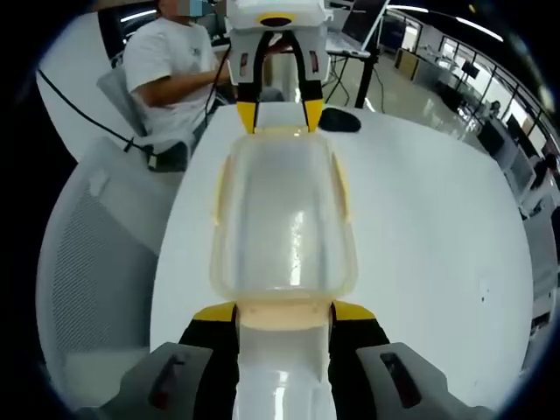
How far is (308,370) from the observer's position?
0.542 feet

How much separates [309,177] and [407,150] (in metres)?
0.30

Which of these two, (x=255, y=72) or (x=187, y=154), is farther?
(x=187, y=154)

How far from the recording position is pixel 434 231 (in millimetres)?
246

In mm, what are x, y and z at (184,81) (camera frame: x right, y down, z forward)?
(-342, -463, 448)

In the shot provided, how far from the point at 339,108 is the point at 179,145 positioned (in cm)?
51.4

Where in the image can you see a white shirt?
(171, 66)

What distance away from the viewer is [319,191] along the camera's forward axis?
0.721 ft

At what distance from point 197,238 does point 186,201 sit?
7.2cm

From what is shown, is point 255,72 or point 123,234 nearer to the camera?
point 255,72

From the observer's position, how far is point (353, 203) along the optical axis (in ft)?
0.89

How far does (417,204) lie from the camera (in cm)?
27.1

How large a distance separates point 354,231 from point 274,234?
12.1cm

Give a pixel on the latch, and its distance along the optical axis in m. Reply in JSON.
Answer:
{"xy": [283, 315], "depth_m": 0.107}

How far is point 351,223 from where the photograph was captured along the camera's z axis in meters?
0.26

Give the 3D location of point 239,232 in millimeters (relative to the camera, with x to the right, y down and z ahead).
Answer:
(-49, 19, 204)

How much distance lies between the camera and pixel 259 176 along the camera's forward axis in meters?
0.23

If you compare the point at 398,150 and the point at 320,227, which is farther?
the point at 398,150

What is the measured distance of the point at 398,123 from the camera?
392 mm
